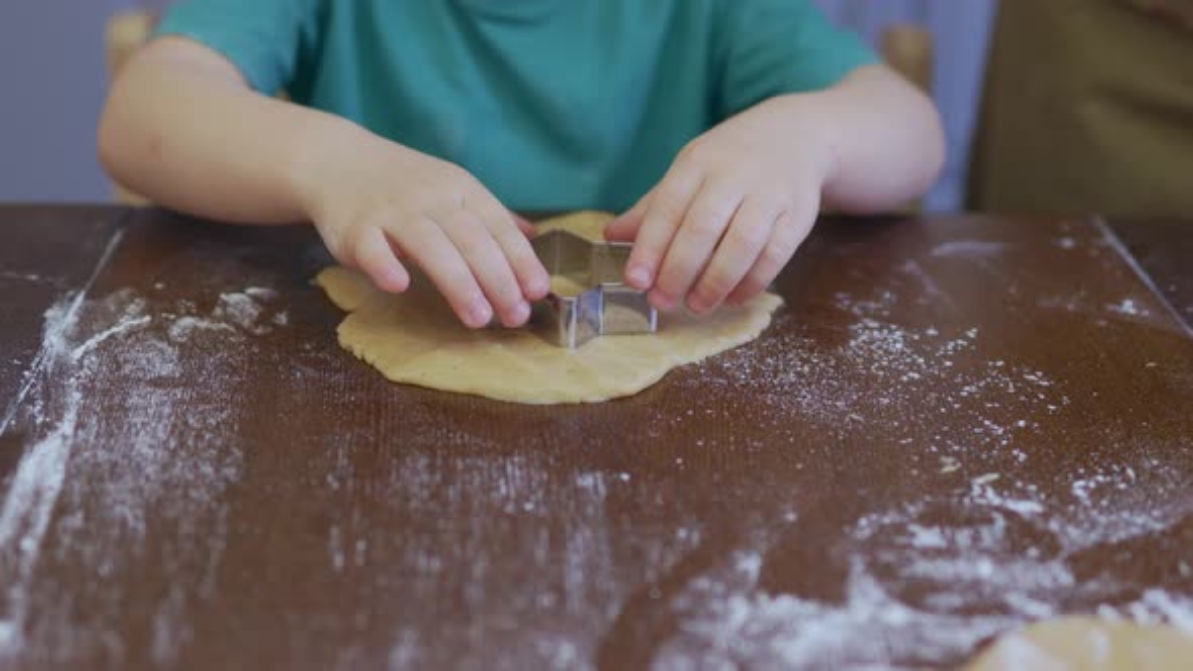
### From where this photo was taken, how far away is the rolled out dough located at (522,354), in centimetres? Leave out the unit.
85.9

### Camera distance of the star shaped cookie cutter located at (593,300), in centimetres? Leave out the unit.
88.2

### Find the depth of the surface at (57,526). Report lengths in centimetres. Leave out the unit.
72.1

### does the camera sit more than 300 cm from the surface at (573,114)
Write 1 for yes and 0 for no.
0

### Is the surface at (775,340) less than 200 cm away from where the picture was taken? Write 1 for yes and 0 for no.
1

